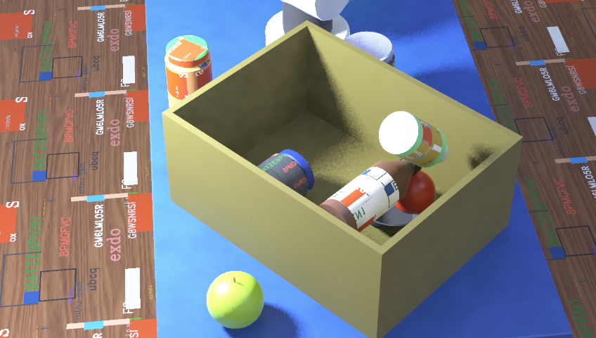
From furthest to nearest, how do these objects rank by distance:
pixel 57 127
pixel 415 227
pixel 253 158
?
pixel 57 127 > pixel 253 158 > pixel 415 227

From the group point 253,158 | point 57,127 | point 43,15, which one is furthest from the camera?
point 43,15

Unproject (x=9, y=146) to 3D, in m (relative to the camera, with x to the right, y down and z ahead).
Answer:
(-0.688, -0.053, 2.881)

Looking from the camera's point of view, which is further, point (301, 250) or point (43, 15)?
point (43, 15)

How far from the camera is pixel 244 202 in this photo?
65.04 inches

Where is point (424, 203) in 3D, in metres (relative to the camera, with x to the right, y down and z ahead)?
(0.178, 0.049, 1.703)

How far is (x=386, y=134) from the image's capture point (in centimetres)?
161.2

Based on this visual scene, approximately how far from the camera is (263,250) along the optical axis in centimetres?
168.3

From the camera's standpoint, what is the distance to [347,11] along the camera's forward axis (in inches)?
84.92

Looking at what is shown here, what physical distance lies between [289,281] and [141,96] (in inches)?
56.43

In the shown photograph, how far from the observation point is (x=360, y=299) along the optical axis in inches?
61.94

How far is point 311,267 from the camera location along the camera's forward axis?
63.73 inches

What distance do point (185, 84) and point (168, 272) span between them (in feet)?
1.028

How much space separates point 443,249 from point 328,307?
17.4 cm

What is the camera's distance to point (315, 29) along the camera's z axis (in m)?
1.831

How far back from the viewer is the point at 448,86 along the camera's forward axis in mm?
1999

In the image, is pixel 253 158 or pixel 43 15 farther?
pixel 43 15

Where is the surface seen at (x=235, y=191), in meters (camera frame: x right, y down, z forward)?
(-0.086, 0.031, 1.656)

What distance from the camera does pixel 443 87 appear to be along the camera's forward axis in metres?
1.998

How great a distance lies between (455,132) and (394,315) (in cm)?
29.1

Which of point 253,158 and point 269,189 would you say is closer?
point 269,189

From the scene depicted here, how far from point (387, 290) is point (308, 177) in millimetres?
272

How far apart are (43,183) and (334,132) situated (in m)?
1.093
